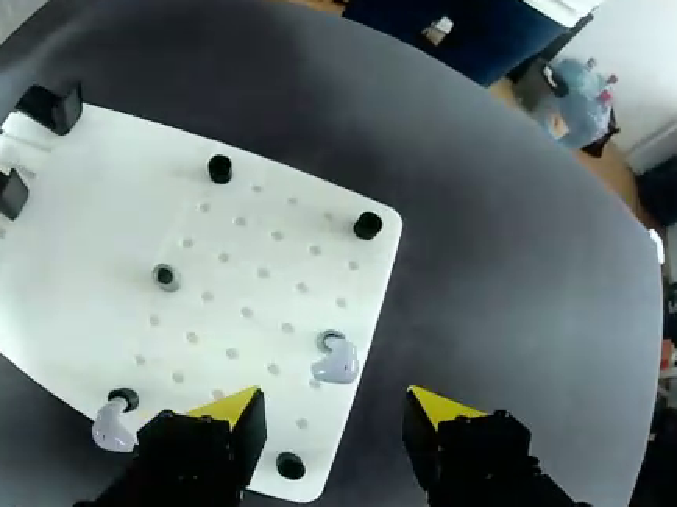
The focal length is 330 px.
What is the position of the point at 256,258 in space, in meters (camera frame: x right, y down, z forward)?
(-0.039, 0.002, 0.154)

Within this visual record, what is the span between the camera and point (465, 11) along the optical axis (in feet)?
1.55

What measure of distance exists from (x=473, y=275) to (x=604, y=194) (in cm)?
24.0

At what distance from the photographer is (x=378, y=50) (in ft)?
0.78

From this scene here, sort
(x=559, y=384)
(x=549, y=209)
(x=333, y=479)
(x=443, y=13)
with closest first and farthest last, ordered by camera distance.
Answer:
(x=333, y=479)
(x=559, y=384)
(x=549, y=209)
(x=443, y=13)

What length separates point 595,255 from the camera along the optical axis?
0.23 m

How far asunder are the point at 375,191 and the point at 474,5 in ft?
1.78

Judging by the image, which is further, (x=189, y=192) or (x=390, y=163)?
(x=390, y=163)

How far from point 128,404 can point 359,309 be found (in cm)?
11.7

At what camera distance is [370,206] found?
0.18m

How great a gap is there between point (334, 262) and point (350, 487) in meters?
0.12

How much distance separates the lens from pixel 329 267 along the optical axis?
0.530 feet

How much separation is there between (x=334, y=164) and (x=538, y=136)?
0.21 metres

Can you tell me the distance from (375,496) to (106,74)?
1.066ft

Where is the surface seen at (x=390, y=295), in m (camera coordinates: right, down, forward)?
(0.027, 0.022, 0.171)

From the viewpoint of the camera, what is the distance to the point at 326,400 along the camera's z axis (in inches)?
5.55

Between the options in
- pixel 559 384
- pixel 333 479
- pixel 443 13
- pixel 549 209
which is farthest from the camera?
pixel 443 13

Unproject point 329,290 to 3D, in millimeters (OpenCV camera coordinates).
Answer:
(-4, 18, 158)

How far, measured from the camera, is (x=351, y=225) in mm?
171

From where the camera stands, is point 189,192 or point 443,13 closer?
point 189,192

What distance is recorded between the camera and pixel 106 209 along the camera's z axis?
141 millimetres

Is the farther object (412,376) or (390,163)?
(390,163)

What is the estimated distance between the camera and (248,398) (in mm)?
93
